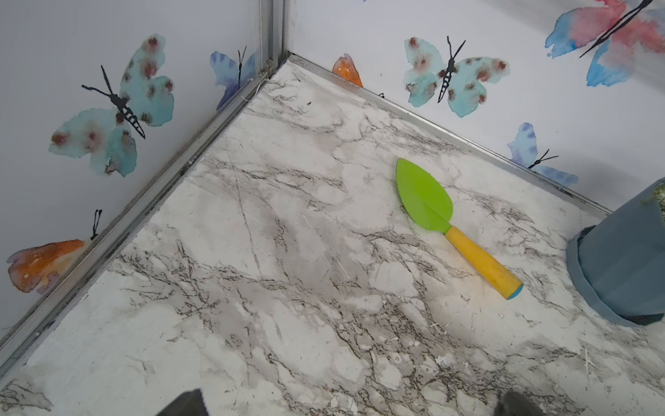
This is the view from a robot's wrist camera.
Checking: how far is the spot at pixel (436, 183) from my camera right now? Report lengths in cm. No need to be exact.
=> 41 centimetres.
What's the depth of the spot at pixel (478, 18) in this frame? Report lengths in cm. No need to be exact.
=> 40 centimetres.
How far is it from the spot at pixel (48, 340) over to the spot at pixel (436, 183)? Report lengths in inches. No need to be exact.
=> 17 inches.
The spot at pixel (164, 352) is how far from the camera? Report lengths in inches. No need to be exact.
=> 10 inches.
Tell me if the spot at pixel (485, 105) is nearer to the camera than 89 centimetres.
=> Yes.
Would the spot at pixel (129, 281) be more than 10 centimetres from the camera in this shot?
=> Yes.
